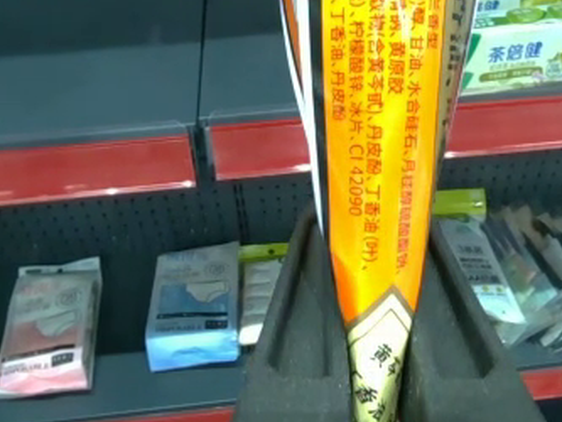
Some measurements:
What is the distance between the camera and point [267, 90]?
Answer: 45 centimeters
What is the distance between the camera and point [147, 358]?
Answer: 76 centimeters
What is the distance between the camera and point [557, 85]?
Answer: 43 centimeters
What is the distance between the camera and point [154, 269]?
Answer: 87 centimeters
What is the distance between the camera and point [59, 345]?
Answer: 74 centimeters
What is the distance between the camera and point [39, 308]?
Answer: 79 centimeters
